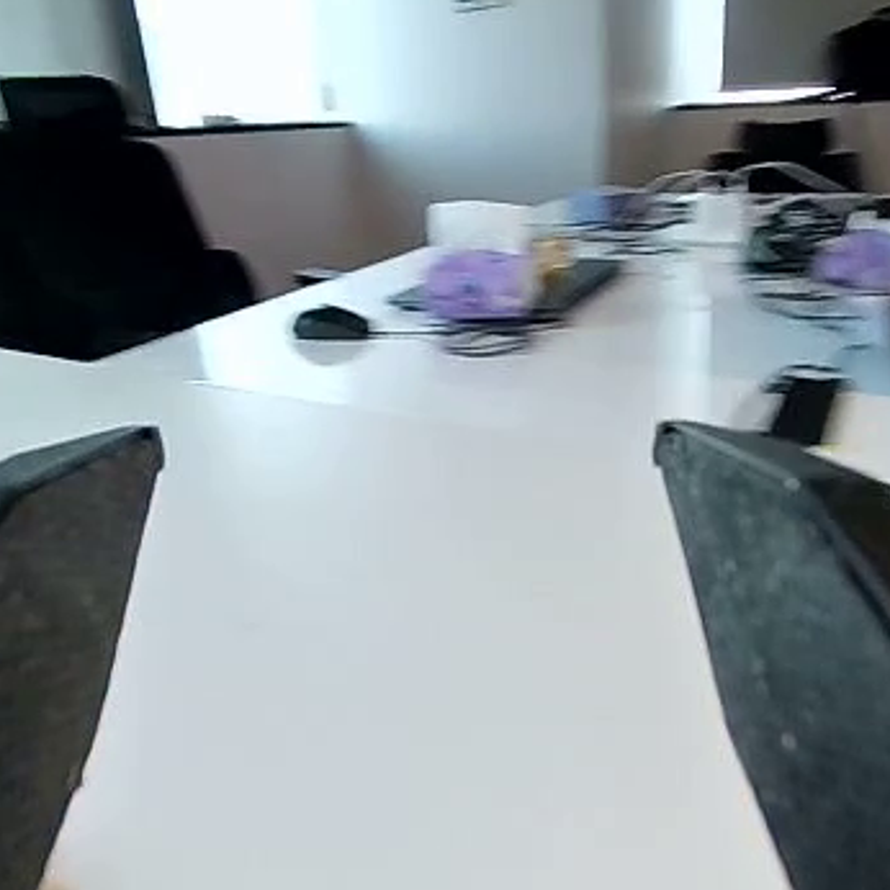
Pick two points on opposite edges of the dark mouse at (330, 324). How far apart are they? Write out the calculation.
True size ≈ 8.1 cm
Opposite edges: (294, 324), (369, 324)
Apparent size = 369 − 294 = 75 px
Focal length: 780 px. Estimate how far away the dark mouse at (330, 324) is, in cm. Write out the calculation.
Distance = focal length × true size ÷ apparent size = 780 × 8.1 ÷ 75 = 84.2 cm
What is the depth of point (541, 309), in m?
0.877
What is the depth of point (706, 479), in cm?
8.9
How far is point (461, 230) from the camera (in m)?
0.859
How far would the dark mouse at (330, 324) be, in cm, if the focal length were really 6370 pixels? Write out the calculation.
Distance = focal length × true size ÷ apparent size = 6370 × 8.1 ÷ 75 = 688.0 cm
